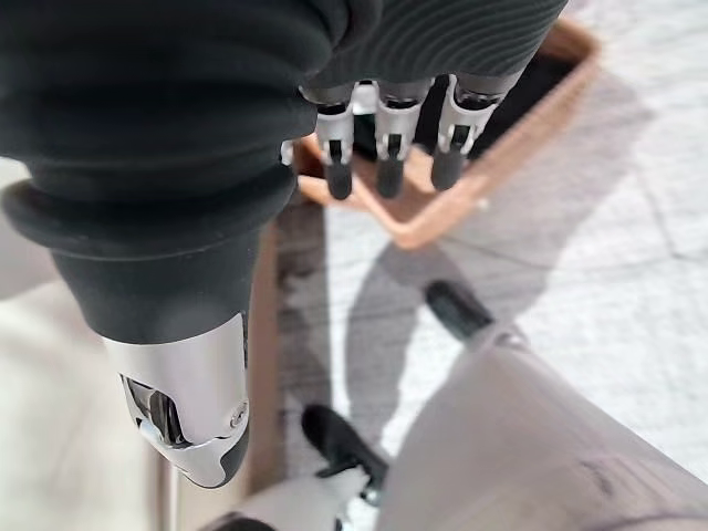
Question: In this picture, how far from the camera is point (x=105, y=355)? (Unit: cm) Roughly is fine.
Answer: Estimated at 37 centimetres.

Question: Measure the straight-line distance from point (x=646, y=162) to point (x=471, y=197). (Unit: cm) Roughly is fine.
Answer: I get 31 centimetres.

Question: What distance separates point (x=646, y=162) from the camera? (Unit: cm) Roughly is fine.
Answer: 55 centimetres, roughly.

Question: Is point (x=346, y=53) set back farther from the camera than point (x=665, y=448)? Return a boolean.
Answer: False

